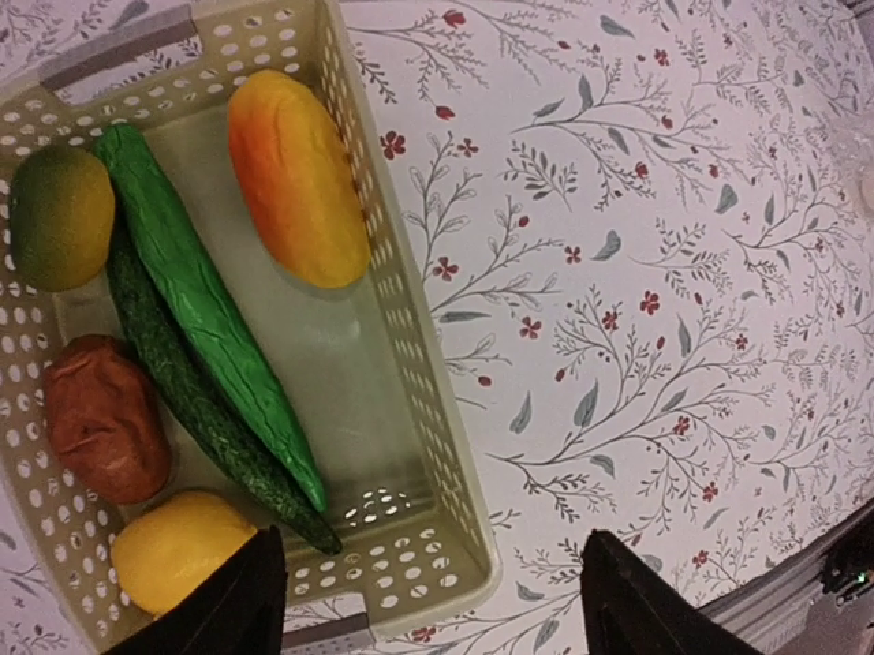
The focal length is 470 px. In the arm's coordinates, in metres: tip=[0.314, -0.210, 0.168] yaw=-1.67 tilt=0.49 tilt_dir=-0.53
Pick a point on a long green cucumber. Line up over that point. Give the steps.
Long green cucumber: at (180, 266)
Spot straight below the gripper: (370, 413)
Error right in the image: about -0.097 m
Error up in the image: about 0.079 m
Image right, in the arm's axes = (cos(yaw), sin(yaw)) = (cos(-1.67), sin(-1.67)) = (-0.099, -0.995)
Image up, in the arm's axes = (-sin(yaw), cos(yaw)) = (0.995, -0.099)
Move = error right * image right + error up * image up = -0.097 * (-0.099, -0.995) + 0.079 * (0.995, -0.099) = (0.088, 0.089) m
New position = tip + move = (0.314, -0.210) + (0.088, 0.089) = (0.402, -0.121) m
Length of the move = sqrt(0.088^2 + 0.089^2) = 0.125 m
Lined up already (within 0.02 m)? 0.125 >= 0.02, so no
